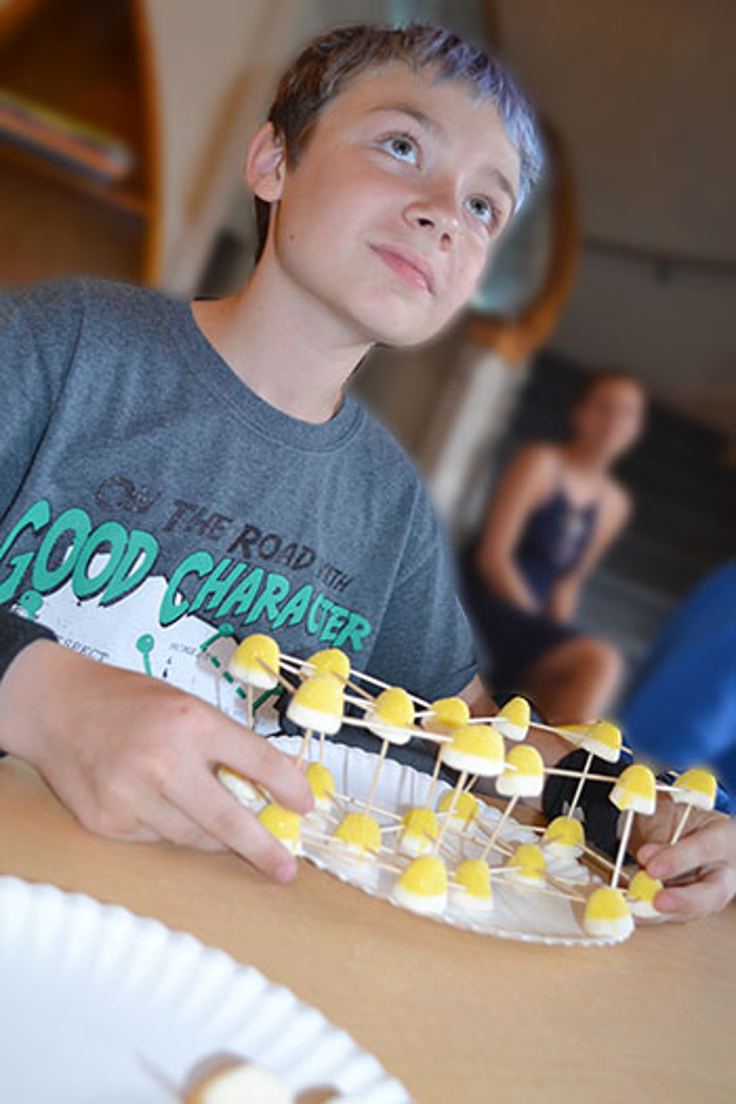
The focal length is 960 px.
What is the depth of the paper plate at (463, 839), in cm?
49.8
